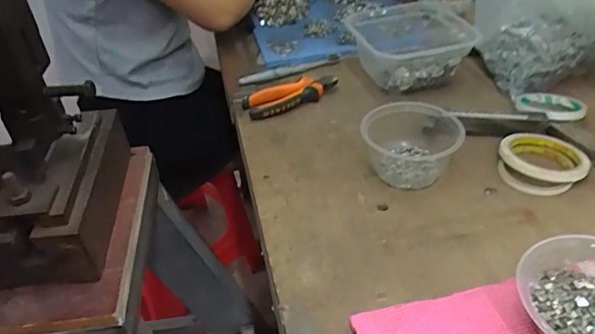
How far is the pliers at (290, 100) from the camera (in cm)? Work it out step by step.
Opposite edges: (242, 105), (338, 82)
Real size across the view ≈ 15.0 cm
Size in the image = √((338 - 242)² + (105 - 82)²) = 99 px
Focal length ≈ 480 px
Depth = focal length × real size / size in the image = 480 × 15.0 / 99 = 72.7 cm
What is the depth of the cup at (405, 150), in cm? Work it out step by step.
Opposite edges: (360, 133), (465, 133)
Real size across the view ≈ 12.9 cm
Size in the image = 465 - 360 = 105 px
Depth = focal length × real size / size in the image = 480 × 12.9 / 105 = 59.0 cm
